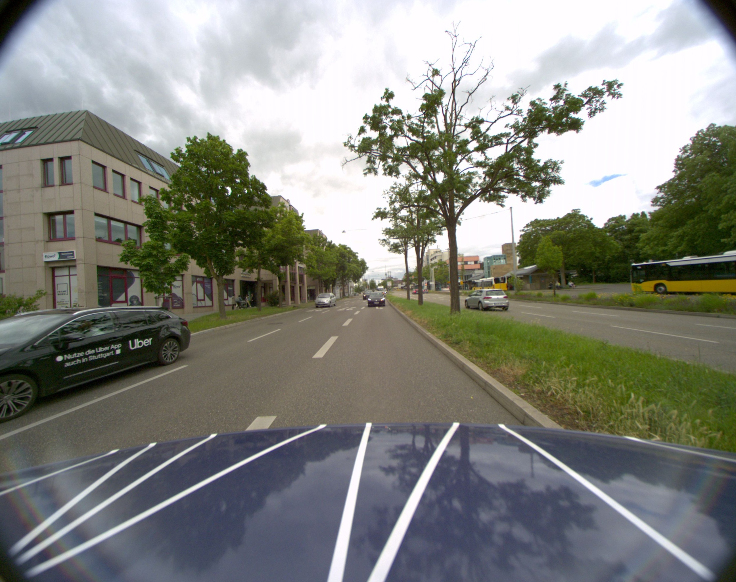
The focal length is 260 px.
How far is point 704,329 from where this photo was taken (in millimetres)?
8890

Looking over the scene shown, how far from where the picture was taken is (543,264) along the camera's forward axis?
76.5 ft

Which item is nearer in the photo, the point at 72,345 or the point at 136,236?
the point at 72,345

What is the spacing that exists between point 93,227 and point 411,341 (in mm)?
20511

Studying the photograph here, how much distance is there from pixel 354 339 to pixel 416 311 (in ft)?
22.6

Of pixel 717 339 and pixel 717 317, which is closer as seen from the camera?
pixel 717 339

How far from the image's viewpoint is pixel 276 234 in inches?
909

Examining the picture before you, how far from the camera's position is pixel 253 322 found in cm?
1571

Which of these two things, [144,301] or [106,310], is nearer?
[106,310]

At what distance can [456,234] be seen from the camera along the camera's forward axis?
11.8 metres

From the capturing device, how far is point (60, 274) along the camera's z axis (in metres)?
16.0

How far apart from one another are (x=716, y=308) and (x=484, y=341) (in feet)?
43.6

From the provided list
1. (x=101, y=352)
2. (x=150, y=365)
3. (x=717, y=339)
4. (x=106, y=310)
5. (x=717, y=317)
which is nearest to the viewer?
(x=101, y=352)

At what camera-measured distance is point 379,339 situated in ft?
29.9

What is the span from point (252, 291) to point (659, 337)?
117 ft

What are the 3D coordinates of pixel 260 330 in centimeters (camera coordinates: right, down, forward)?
(-542, 179, 1288)

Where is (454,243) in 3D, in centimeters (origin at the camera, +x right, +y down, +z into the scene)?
(389, -229, 1180)

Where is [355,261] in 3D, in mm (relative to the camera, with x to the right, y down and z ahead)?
(-3958, -8874, 70782)

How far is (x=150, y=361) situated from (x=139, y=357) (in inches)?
13.0

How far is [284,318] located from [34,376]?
15.1m

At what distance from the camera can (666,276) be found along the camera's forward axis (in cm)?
2211

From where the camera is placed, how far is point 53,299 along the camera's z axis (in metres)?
15.9

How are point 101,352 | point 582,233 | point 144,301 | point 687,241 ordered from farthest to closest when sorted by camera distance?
point 582,233 → point 687,241 → point 144,301 → point 101,352
